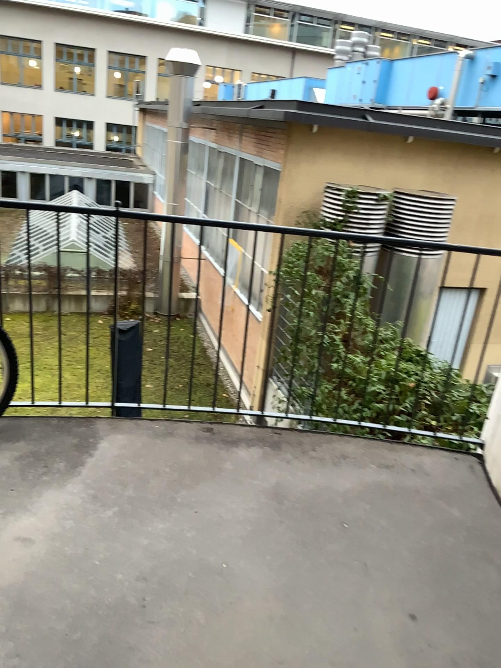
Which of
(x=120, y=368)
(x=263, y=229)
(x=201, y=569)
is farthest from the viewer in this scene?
(x=120, y=368)

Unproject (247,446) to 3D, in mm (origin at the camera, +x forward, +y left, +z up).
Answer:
(2658, 8, -573)

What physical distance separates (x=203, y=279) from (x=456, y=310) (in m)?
1.22

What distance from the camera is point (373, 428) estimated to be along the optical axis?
284 centimetres

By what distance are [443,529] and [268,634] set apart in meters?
0.91

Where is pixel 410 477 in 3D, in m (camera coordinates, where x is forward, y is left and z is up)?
(2.54, -0.73, -0.69)

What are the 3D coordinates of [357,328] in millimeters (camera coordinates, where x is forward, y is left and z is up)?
(2734, -532, -10)

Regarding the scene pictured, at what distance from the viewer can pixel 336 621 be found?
1.76 m

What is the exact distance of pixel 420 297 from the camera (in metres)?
2.66

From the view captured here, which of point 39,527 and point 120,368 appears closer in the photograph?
point 39,527

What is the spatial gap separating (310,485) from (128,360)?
1.05 meters

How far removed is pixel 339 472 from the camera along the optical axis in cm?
253

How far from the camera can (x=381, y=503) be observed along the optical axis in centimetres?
235

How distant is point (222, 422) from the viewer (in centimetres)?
281

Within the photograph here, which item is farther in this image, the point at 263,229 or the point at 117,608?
the point at 263,229

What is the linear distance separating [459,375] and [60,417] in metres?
1.98

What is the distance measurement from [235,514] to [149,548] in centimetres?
38

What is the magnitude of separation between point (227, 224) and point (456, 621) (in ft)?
5.94

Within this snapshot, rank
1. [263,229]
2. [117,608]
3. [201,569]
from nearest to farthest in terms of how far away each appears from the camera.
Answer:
[117,608] < [201,569] < [263,229]

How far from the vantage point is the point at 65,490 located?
2.19 metres

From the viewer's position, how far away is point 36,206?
98.3 inches

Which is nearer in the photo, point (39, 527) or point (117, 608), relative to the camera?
point (117, 608)

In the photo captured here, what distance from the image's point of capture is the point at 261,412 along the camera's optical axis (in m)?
2.85
